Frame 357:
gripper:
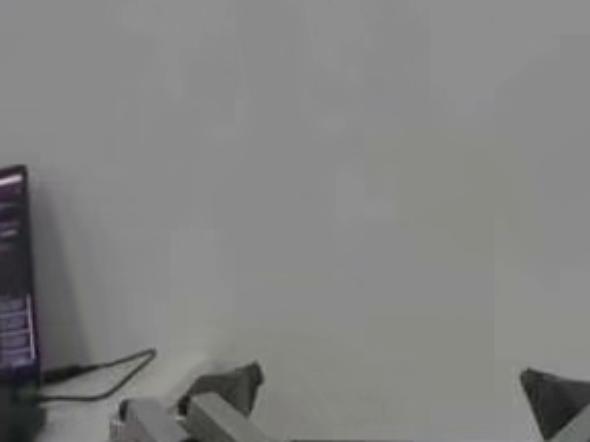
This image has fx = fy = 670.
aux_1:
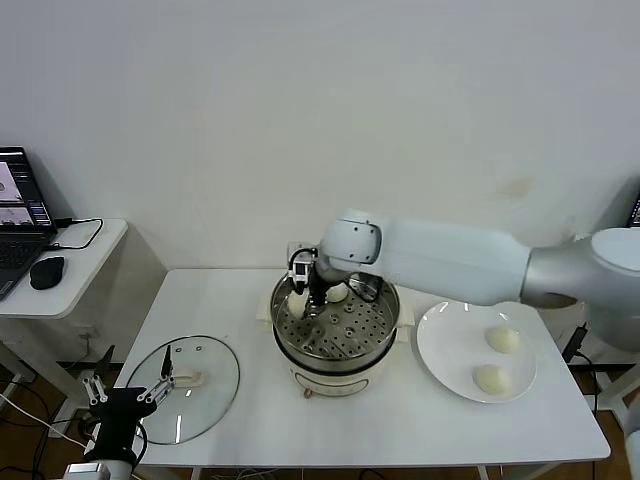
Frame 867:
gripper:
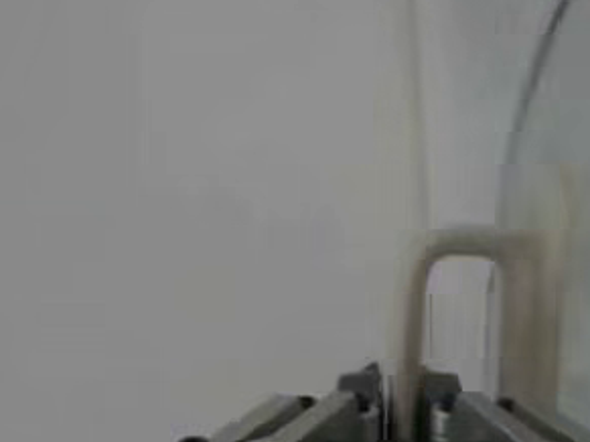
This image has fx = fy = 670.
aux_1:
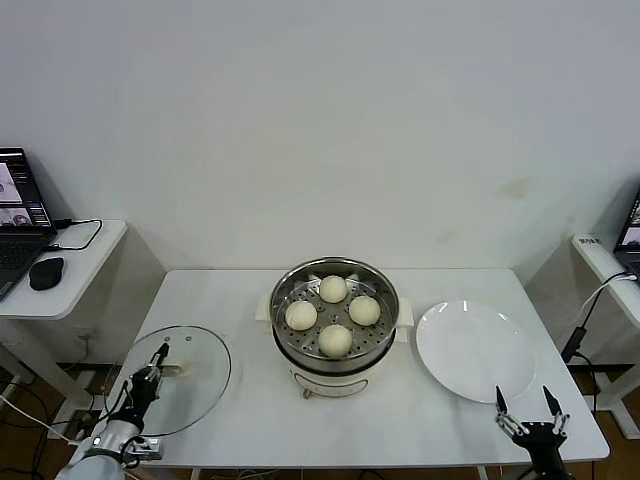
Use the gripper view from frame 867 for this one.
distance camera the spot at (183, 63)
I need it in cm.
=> 60.0
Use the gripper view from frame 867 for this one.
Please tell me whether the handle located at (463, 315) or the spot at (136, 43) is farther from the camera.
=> spot at (136, 43)
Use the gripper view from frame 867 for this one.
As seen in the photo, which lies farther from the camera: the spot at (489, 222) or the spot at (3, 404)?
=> spot at (3, 404)
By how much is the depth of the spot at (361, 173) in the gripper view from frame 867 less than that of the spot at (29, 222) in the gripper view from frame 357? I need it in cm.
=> 19.7
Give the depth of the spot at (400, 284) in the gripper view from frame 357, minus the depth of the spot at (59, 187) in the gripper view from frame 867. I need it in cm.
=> 11.0
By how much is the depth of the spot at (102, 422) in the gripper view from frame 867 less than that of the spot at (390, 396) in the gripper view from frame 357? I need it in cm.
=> 11.3
